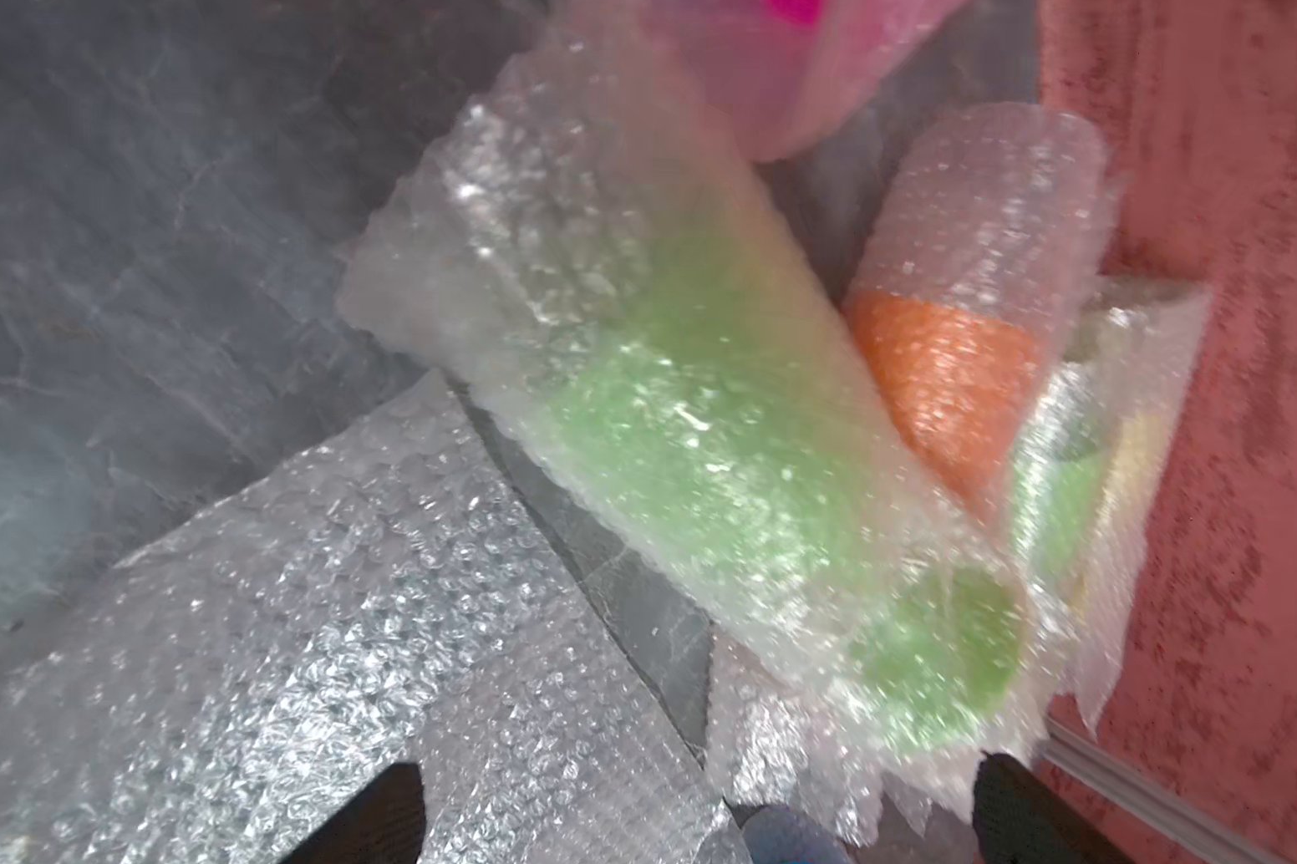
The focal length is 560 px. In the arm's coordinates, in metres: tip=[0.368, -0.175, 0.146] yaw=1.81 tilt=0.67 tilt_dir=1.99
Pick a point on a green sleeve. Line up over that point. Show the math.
Green sleeve: at (729, 455)
Going straight down, the gripper lands at: (466, 513)
Offset right in the picture ~ 0.043 m
Offset up in the picture ~ 0.034 m
Picture right, in the arm's axes = (cos(yaw), sin(yaw)) = (cos(1.81), sin(1.81)) = (-0.237, 0.972)
Picture up, in the arm's axes = (-sin(yaw), cos(yaw)) = (-0.972, -0.237)
Move = offset right * picture right + offset up * picture up = 0.043 * (-0.237, 0.972) + 0.034 * (-0.972, -0.237) = (-0.043, 0.034) m
Goal = tip + move = (0.368, -0.175) + (-0.043, 0.034) = (0.325, -0.141) m
Distance to move = sqrt((-0.043)**2 + 0.034**2) = 0.055 m
Already lined up (within 0.02 m)? 0.055 >= 0.02, so no
